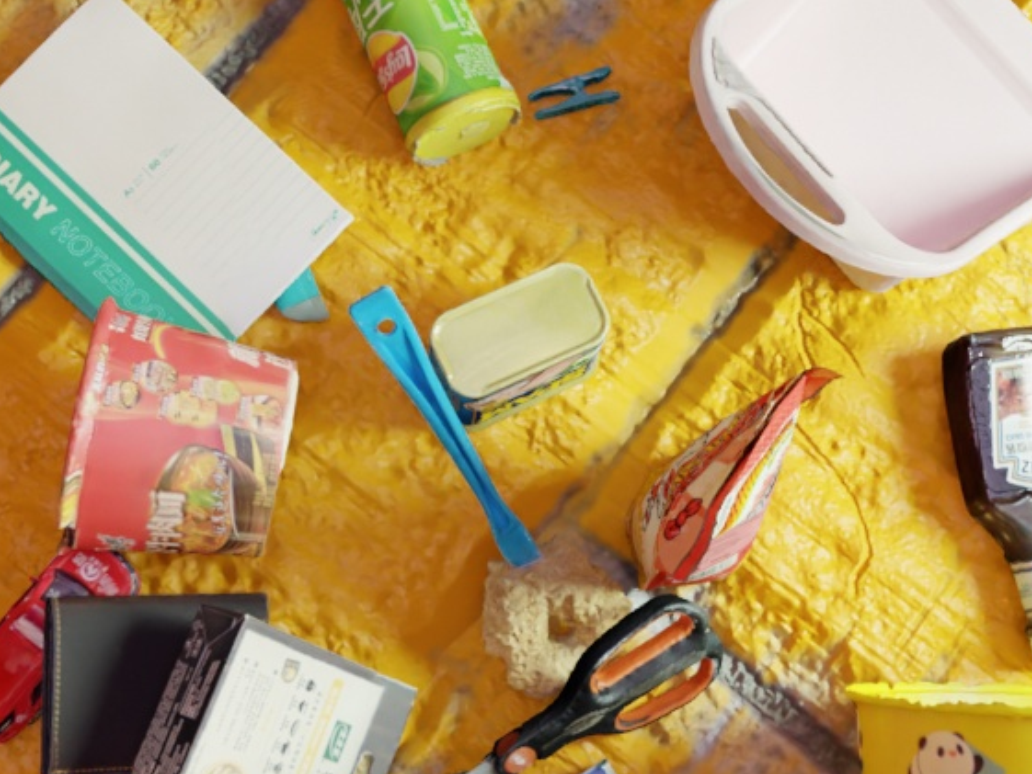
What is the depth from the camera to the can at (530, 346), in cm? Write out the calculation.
Opposite edges: (443, 380), (605, 303)
Physical size parallel to the image plane ≈ 10.0 cm
Apparent size = √((605 - 443)² + (380 - 303)²) = 179 px
Focal length ≈ 1690 px
Depth = focal length × physical size / apparent size = 1690 × 10.0 / 179 = 94.4 cm
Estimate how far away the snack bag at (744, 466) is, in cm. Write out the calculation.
Opposite edges: (811, 368), (701, 583)
Physical size parallel to the image plane ≈ 12.5 cm
Apparent size = √((811 - 701)² + (583 - 368)²) = 242 px
Depth = focal length × physical size / apparent size = 1690 × 12.5 / 242 = 87.3 cm
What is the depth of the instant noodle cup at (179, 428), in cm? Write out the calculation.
Opposite edges: (181, 326), (133, 551)
Physical size parallel to the image plane ≈ 12.3 cm
Apparent size = √((181 - 133)² + (551 - 326)²) = 230 px
Depth = focal length × physical size / apparent size = 1690 × 12.3 / 230 = 90.4 cm
